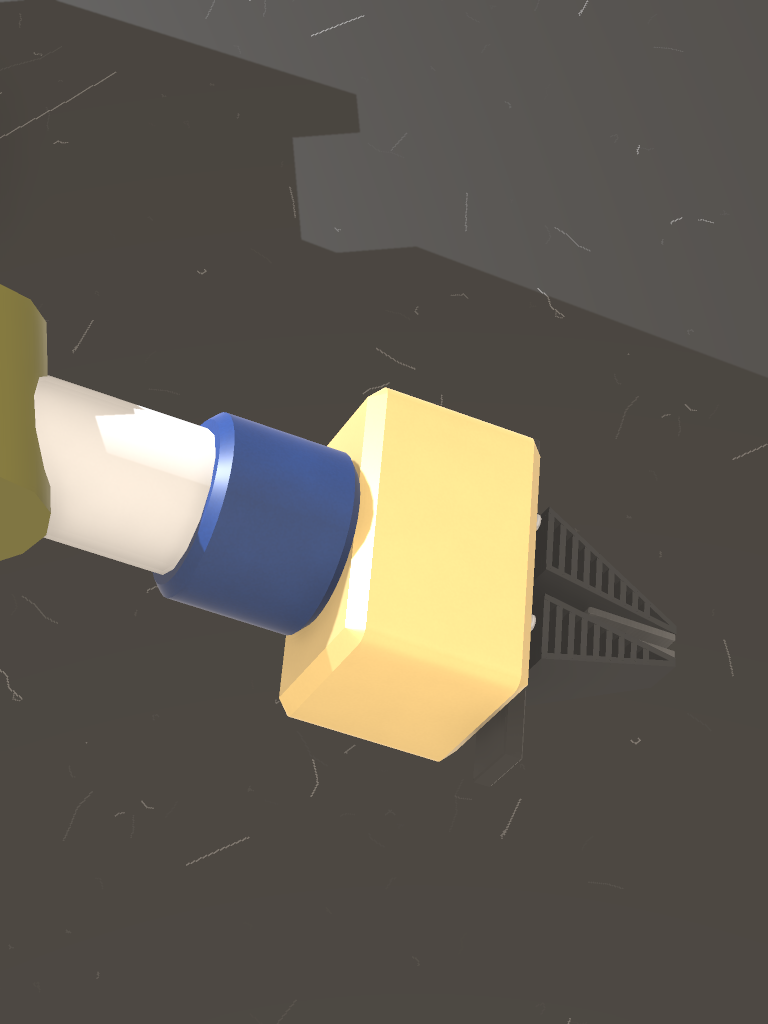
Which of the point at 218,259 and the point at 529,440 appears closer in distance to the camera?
the point at 529,440

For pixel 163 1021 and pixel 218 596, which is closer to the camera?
pixel 218 596

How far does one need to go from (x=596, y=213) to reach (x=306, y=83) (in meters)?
0.135

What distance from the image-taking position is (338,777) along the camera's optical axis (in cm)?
101.0

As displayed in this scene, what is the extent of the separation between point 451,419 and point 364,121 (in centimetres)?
37.9

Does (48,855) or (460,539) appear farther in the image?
(48,855)

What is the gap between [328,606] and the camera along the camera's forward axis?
2.511ft

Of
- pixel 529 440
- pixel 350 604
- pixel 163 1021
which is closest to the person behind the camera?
pixel 350 604

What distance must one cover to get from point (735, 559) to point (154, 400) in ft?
0.766

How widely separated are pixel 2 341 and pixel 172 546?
0.236 ft

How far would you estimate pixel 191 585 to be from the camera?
757 mm

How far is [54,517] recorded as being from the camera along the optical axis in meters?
0.746

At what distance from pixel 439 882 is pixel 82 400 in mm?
308

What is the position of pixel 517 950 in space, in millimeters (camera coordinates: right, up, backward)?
(47, -154, -978)

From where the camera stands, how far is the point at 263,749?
1016 millimetres

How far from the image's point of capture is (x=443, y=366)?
3.582ft

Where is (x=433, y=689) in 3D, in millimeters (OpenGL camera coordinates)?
(14, -49, -762)

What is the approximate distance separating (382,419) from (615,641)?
0.094 meters

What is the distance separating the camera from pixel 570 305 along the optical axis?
1105 mm

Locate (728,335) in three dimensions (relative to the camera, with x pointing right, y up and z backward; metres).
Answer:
(0.136, 0.070, -1.097)

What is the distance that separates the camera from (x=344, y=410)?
1.083 metres

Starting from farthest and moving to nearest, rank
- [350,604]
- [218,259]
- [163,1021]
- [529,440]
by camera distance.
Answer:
[218,259] > [163,1021] > [529,440] > [350,604]

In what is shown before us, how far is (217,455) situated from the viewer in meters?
0.756
